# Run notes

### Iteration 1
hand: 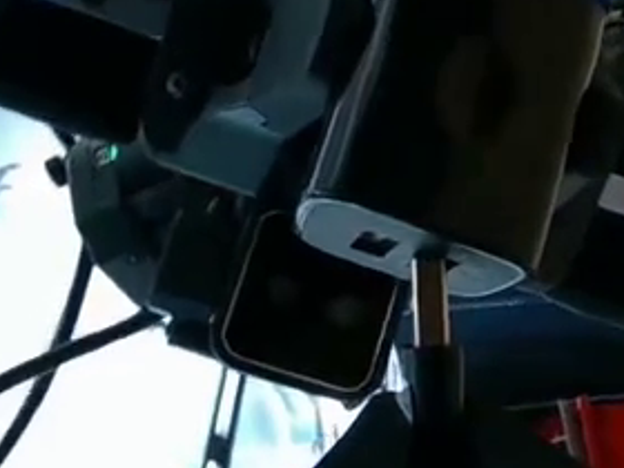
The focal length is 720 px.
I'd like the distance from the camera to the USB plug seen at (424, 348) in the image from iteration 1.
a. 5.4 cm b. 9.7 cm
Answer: b. 9.7 cm

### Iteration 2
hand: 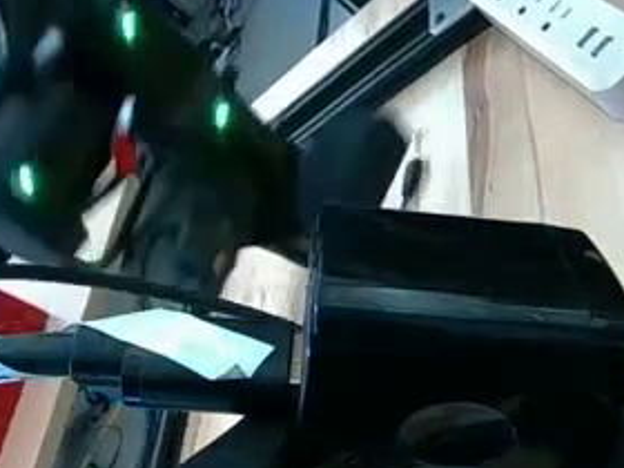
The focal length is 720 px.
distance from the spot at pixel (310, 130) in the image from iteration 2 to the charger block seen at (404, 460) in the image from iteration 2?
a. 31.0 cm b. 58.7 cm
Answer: b. 58.7 cm
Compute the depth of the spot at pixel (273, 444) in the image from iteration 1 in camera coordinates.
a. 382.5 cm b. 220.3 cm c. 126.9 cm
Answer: a. 382.5 cm
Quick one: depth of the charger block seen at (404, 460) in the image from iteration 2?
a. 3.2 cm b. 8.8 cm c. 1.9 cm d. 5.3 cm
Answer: b. 8.8 cm
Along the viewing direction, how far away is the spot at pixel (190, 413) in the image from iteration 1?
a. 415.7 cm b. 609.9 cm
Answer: a. 415.7 cm
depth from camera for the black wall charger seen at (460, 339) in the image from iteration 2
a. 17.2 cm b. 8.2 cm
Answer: b. 8.2 cm
